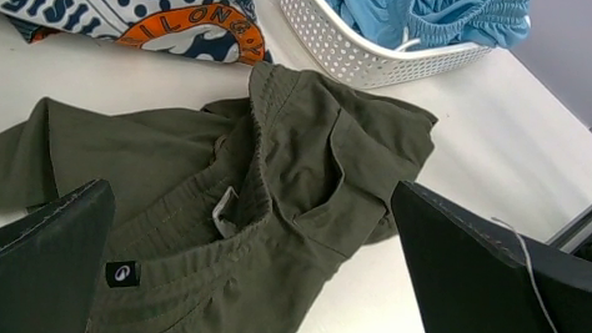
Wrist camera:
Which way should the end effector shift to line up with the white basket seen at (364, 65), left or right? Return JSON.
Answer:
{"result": "right"}
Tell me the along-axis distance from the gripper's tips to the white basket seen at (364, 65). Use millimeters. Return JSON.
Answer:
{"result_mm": 334}
